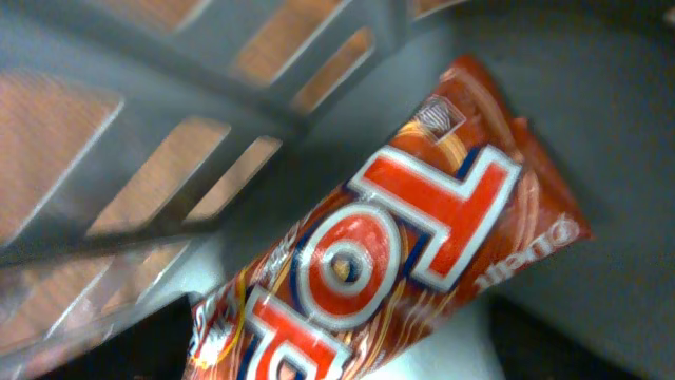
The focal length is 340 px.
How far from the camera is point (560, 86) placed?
0.282 ft

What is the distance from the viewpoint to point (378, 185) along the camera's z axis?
82mm

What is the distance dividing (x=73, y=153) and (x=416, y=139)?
14.9 cm

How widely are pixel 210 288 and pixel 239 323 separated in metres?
0.02

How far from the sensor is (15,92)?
0.491 ft

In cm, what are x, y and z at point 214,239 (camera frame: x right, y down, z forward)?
(-3.9, 1.5, 10.7)

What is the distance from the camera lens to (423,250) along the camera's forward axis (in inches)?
3.10

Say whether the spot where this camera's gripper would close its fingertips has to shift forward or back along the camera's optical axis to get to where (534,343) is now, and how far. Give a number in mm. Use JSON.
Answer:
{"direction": "back", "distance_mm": 26}

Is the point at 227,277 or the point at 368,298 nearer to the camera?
the point at 368,298

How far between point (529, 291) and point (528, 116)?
0.05 m

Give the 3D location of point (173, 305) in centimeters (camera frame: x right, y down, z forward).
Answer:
(-4.2, 2.9, 8.5)

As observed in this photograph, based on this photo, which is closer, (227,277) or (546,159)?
(546,159)

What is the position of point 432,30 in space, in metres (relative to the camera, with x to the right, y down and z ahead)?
(0.025, -0.042, 0.090)

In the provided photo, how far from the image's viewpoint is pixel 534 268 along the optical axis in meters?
0.09

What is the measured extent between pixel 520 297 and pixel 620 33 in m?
0.07

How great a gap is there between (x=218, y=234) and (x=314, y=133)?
4.4 centimetres

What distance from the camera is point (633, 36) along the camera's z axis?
7.8 cm

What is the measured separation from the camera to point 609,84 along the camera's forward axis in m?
0.08

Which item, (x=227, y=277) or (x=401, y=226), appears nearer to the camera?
(x=401, y=226)

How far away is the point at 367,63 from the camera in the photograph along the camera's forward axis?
3.70 inches

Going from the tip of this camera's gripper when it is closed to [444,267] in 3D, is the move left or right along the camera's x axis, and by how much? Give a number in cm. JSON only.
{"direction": "right", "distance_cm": 2.5}

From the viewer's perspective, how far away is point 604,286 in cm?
9.1

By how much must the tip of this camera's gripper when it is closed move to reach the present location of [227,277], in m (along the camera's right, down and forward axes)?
(-0.034, -0.007, 0.011)

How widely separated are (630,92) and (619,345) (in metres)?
0.07

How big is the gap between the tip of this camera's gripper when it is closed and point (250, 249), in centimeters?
3.2
